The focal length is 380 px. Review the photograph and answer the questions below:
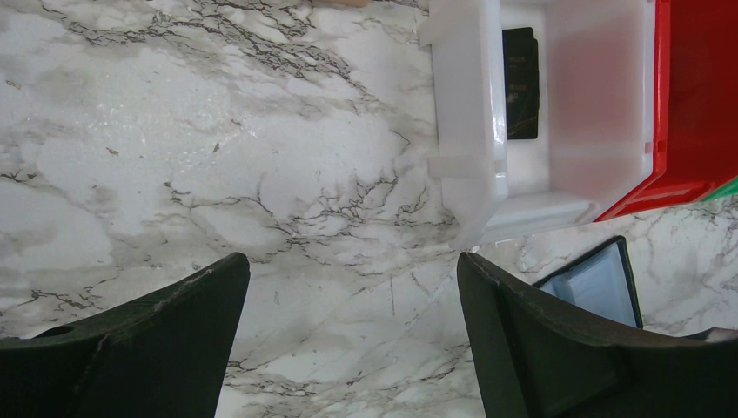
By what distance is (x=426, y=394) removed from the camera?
0.299 m

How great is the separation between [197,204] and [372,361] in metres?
0.165

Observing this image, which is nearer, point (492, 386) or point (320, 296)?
point (492, 386)

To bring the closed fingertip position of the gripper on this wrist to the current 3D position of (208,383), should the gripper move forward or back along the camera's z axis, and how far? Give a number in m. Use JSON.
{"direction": "back", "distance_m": 0.038}

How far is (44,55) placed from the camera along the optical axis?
0.650ft

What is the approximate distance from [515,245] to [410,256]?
0.308 ft

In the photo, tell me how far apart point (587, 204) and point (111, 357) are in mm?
284

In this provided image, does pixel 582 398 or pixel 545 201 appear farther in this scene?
pixel 545 201

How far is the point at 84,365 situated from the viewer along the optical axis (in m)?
0.062

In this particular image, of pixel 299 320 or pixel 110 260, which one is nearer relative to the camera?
pixel 110 260

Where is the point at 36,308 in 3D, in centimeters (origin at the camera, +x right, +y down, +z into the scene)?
(-19.0, 5.4, 21.0)

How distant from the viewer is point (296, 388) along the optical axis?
0.264m

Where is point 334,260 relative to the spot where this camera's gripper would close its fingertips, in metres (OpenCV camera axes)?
(-0.019, 0.014, 0.112)

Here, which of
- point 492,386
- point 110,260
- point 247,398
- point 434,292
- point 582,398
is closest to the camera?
point 582,398

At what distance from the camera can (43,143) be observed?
0.202 meters

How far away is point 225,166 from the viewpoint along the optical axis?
232 millimetres

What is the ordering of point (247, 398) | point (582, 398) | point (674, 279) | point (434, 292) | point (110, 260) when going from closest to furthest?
point (582, 398), point (110, 260), point (247, 398), point (434, 292), point (674, 279)

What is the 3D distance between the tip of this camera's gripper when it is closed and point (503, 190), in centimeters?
10.1

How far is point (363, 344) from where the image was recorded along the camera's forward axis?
276mm

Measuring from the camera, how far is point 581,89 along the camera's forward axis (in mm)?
265

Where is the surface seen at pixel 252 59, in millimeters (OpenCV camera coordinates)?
(-73, -94, 230)

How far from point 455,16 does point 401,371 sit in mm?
245

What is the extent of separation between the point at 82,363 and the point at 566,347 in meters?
0.085

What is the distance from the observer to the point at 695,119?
0.974 ft

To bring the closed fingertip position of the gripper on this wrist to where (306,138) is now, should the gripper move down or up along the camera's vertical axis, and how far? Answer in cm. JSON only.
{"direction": "up", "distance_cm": 6.8}

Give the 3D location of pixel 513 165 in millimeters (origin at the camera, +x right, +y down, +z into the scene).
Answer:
(110, -38, 294)

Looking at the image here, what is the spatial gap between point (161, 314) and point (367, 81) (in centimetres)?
20.7
